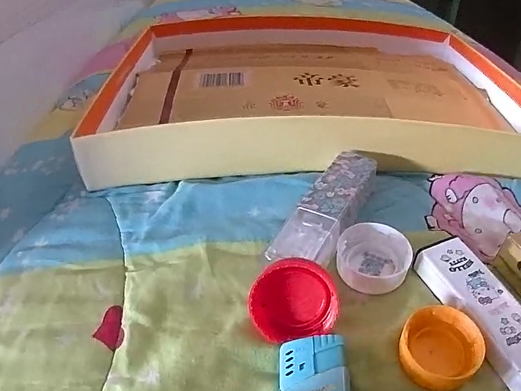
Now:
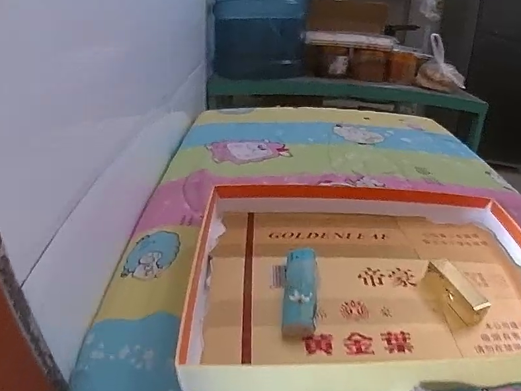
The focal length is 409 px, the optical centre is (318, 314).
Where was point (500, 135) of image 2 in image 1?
[480, 34]
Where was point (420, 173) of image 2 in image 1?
hidden
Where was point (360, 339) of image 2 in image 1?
hidden
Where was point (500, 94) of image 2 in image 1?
out of view
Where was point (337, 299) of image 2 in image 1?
[268, 95]
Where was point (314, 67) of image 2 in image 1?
out of view
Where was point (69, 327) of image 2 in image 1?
out of view
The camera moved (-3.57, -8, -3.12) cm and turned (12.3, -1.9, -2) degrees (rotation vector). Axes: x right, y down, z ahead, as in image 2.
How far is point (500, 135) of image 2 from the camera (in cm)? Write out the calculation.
In image 1: (480, 34)
Lens distortion: too large to triangulate
Estimated depth: about 199.6 cm
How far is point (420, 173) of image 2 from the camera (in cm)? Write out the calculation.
In image 1: hidden, so can't triangulate
Estimated depth: about 53.2 cm
